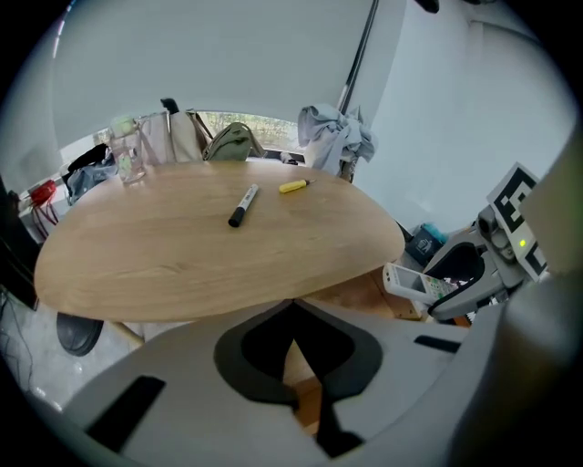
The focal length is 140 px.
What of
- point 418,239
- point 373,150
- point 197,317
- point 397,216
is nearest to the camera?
point 197,317

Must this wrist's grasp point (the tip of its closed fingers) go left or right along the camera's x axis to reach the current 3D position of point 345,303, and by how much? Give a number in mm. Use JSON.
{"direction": "right", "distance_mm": 107}

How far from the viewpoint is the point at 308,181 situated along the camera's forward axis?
0.387 m

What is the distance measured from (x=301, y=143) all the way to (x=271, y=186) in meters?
0.612

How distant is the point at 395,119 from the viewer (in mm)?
528

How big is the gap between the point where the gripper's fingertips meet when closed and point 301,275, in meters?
0.060

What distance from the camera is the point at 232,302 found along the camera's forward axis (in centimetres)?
12.7

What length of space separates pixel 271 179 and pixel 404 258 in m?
1.291

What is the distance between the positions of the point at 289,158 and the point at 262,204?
1.770ft

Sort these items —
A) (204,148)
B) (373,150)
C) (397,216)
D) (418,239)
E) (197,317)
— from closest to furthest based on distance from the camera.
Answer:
(197,317)
(204,148)
(373,150)
(418,239)
(397,216)

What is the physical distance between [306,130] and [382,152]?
0.470 meters

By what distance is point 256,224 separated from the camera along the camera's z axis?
223mm

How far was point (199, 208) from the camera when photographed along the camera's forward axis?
222mm

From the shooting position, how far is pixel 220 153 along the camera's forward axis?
417 millimetres

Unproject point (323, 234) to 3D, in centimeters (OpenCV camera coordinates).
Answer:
(5.8, 0.5, 24.1)

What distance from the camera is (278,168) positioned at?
1.545ft

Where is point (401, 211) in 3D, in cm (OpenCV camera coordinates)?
(117.4, -22.2, 123.3)

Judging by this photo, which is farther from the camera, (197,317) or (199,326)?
(197,317)

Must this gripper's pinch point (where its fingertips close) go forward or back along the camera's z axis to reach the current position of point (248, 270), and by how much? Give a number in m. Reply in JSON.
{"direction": "forward", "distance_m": 0.049}

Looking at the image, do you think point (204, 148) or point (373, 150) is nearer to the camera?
point (204, 148)

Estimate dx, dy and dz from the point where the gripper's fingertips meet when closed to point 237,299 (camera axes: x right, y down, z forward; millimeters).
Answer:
(-64, 17, 20)

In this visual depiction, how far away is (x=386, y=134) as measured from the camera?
586mm

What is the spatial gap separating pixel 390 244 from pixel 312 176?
345mm

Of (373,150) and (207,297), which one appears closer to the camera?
(207,297)

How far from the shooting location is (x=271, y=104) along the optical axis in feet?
1.842

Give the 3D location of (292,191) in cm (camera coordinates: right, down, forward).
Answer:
(0.4, -10.6, 34.7)

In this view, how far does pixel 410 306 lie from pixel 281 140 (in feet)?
3.642
